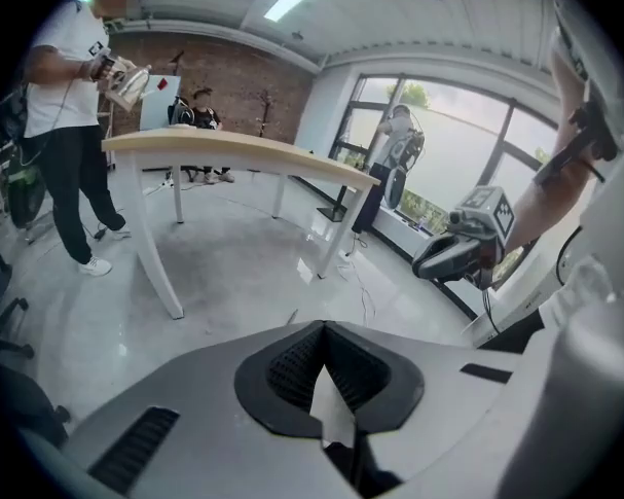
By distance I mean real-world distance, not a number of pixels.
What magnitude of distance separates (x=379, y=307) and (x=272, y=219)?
1068 mm

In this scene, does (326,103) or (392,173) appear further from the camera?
(326,103)

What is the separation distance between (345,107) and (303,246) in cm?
255.5

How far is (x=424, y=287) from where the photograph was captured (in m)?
0.997

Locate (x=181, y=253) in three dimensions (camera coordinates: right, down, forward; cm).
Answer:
(-75.9, 2.7, 76.1)

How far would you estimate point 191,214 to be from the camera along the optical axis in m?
1.118

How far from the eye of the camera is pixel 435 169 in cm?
137.8

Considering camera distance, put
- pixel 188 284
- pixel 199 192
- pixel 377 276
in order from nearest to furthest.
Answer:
pixel 188 284 → pixel 377 276 → pixel 199 192

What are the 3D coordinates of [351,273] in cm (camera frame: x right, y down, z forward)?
(24.7, 15.1, 96.0)

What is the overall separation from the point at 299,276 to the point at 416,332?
698mm

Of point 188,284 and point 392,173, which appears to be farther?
point 392,173

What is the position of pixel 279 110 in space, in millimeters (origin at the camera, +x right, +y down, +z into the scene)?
(-623, -2496, 2211)

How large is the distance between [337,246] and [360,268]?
0.313 m

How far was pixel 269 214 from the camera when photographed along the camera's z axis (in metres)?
1.396

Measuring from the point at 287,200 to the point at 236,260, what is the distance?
1.229m

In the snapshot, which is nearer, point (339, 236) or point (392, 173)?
point (339, 236)

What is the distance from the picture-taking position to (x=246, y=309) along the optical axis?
0.613 m

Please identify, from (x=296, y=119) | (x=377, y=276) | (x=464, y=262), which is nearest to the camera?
(x=464, y=262)

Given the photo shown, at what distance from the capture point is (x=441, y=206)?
143.0cm

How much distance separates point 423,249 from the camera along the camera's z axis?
215mm

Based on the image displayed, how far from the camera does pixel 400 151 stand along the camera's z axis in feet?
3.426

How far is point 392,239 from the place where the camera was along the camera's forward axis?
163.4 centimetres

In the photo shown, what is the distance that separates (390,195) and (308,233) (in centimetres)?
77.1
